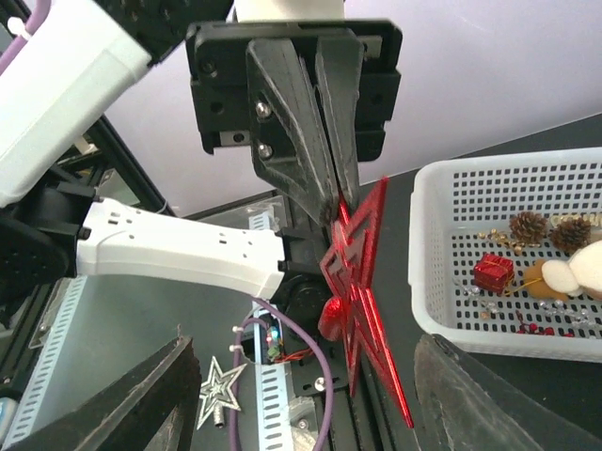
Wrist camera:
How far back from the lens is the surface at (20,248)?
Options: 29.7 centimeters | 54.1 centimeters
29.7 centimeters
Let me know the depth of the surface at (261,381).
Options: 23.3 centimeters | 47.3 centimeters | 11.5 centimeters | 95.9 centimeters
47.3 centimeters
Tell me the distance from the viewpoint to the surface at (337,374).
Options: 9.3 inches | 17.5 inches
17.5 inches
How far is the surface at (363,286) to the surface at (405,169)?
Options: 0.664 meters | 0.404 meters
0.664 meters
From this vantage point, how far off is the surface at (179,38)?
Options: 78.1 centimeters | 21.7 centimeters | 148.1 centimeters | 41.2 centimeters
21.7 centimeters
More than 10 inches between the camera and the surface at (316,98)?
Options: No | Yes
No
